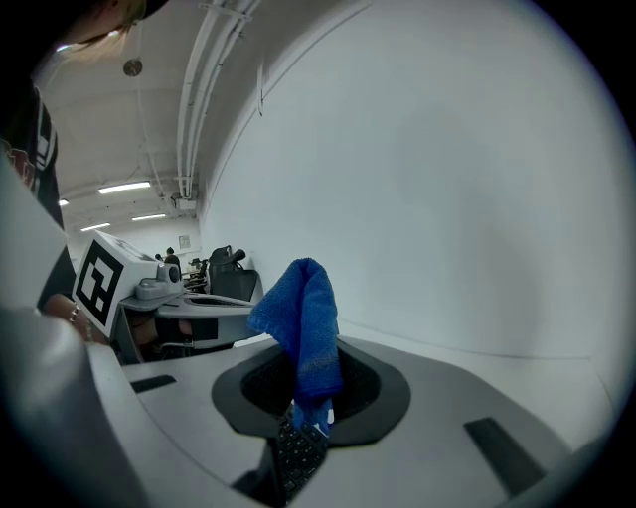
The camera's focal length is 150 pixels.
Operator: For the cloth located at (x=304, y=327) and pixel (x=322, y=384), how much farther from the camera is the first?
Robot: 27 mm
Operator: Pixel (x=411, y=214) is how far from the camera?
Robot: 318 mm
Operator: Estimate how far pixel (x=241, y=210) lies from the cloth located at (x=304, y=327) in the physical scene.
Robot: 1145 mm
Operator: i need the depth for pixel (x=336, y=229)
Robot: 478 mm
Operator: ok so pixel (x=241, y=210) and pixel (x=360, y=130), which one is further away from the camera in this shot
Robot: pixel (x=241, y=210)
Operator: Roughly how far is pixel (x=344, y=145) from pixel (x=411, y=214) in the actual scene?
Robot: 301 mm
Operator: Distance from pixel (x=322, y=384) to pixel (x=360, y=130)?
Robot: 548 mm
